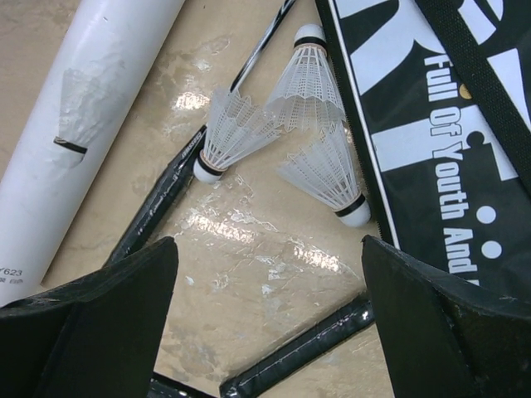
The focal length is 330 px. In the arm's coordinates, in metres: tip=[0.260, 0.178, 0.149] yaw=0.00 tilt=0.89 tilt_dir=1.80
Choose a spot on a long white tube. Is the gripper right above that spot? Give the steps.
Long white tube: pixel (114, 37)
Spot straight below the gripper: (314, 222)
Gap right in the image ≈ -0.154 m
Gap up in the image ≈ 0.152 m
Image right, in the arm's axes = (cos(yaw), sin(yaw)) = (cos(0.00), sin(0.00)) = (1.000, 0.000)
Image up, in the arm's axes = (-sin(yaw), cos(yaw)) = (0.000, 1.000)
Move = gap right × image right + gap up × image up = -0.154 × (1.000, 0.000) + 0.152 × (0.000, 1.000) = (-0.154, 0.152) m
New position = tip + move = (0.260, 0.178) + (-0.154, 0.152) = (0.106, 0.330) m
Length of the move = √((-0.154)² + 0.152²) = 0.216 m
Lined up (within 0.02 m)? 0.216 ≥ 0.02, so no
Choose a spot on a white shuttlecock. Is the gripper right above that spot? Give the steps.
White shuttlecock: pixel (319, 170)
Spot straight below the gripper: (314, 222)
Gap right in the image ≈ 0.012 m
Gap up in the image ≈ 0.040 m
Image right, in the arm's axes = (cos(yaw), sin(yaw)) = (cos(0.00), sin(0.00)) = (1.000, 0.000)
Image up, in the arm's axes = (-sin(yaw), cos(yaw)) = (0.000, 1.000)
Move = gap right × image right + gap up × image up = 0.012 × (1.000, 0.000) + 0.040 × (0.000, 1.000) = (0.012, 0.040) m
New position = tip + move = (0.260, 0.178) + (0.012, 0.040) = (0.272, 0.218) m
Length of the move = √(0.012² + 0.040²) = 0.042 m
Lined up (within 0.02 m)? 0.042 ≥ 0.02, so no
